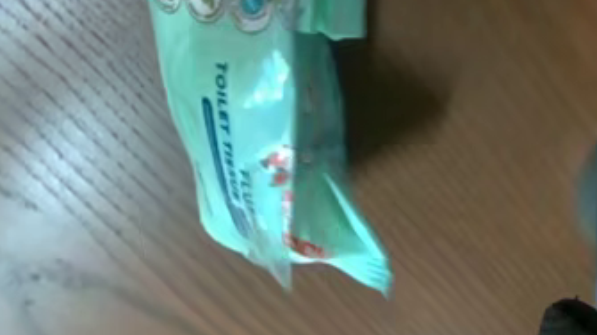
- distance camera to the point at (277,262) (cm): 17
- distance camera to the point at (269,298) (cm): 25
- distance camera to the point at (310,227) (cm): 16
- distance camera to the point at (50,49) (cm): 18
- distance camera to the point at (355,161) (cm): 21
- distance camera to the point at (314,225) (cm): 16
